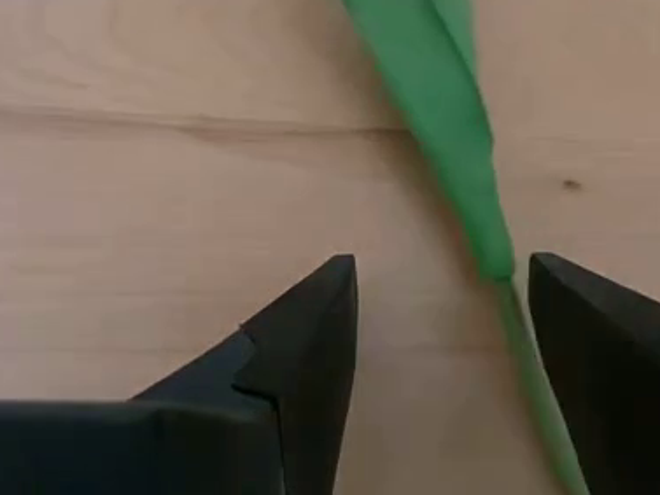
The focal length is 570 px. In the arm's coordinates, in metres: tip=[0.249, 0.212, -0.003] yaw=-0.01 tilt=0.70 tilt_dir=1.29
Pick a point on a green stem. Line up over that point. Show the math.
Green stem: at (522, 373)
Spot straight below the gripper: (422, 292)
Error right in the image: about 0.021 m
Error up in the image: about -0.016 m
Image right, in the arm's axes = (cos(yaw), sin(yaw)) = (cos(-0.01), sin(-0.01)) = (1.000, -0.010)
Image up, in the arm's axes = (-sin(yaw), cos(yaw)) = (0.010, 1.000)
Move = error right * image right + error up * image up = 0.021 * (1.000, -0.010) + (-0.016) * (0.010, 1.000) = (0.021, -0.016) m
Goal = tip + move = (0.249, 0.212) + (0.021, -0.016) = (0.270, 0.196) m
Distance to move = sqrt(0.021^2 + (-0.016)^2) = 0.026 m
Lined up to begin with (within 0.02 m)? 0.026 >= 0.02, so no
